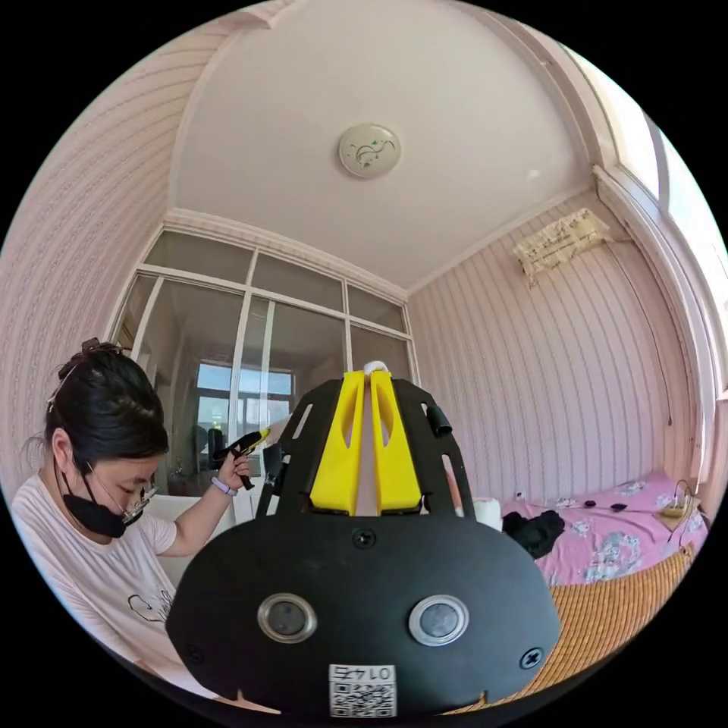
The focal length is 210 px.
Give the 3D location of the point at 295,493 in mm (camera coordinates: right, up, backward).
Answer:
(-22, -39, -59)

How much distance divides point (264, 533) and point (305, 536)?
0.038 feet

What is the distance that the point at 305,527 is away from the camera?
45 mm

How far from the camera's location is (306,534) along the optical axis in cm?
4.4

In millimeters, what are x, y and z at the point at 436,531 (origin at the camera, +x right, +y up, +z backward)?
(19, -42, -44)

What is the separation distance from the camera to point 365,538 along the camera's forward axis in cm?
4.6

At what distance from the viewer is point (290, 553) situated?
0.039 metres

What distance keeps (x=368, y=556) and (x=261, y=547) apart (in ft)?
0.090

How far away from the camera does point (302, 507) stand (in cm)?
5.5

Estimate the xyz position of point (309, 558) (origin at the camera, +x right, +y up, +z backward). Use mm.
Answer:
(-13, -46, -39)

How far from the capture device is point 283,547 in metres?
0.040

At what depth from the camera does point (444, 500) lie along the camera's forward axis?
0.185ft

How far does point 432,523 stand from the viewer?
1.81 inches

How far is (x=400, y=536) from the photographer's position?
0.044 meters
